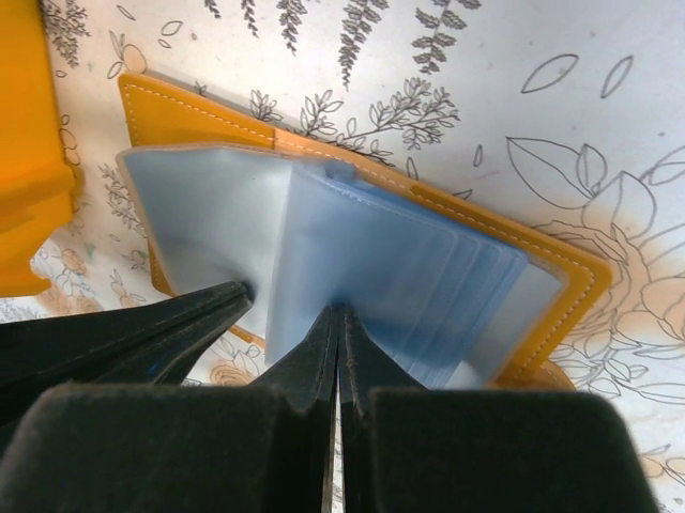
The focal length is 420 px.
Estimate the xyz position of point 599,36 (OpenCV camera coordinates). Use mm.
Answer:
(54, -47, 87)

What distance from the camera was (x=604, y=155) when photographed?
0.323 ft

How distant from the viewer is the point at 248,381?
0.717 feet

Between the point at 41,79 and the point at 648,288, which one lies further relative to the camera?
the point at 41,79

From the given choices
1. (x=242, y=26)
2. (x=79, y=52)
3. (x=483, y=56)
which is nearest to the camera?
(x=483, y=56)

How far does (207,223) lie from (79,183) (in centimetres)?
8.4

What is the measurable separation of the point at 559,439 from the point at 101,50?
174mm

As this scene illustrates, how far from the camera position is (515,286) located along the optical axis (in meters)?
0.122

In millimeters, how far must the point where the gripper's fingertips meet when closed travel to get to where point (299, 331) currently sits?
22

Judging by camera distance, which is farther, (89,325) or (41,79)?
(41,79)

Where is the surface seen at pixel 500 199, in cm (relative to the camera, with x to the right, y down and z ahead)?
(4.3, -1.7, 11.4)

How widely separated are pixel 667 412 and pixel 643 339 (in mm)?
29

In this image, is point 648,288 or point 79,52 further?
point 79,52

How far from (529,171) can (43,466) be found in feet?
0.362

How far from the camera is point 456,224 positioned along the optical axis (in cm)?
12.0

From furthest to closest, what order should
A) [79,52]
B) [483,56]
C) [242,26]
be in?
[79,52] > [242,26] > [483,56]

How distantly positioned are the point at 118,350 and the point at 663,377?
16.3 centimetres

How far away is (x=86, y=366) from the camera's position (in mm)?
120

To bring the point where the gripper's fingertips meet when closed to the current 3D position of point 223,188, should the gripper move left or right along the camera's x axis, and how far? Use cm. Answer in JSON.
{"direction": "left", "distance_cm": 3.8}

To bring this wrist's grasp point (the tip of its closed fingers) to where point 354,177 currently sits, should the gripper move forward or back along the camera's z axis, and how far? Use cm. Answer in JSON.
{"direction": "back", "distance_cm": 2.3}

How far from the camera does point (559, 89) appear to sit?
9.5 cm

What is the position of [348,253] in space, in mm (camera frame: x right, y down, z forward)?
(2, -2, 136)

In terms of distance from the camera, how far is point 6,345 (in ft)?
0.358

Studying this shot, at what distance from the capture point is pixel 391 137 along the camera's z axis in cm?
11.8

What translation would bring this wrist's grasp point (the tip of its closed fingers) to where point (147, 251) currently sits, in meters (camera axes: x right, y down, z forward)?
(-0.090, -0.024, 0.046)

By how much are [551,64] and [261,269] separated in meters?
0.113

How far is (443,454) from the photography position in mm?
31
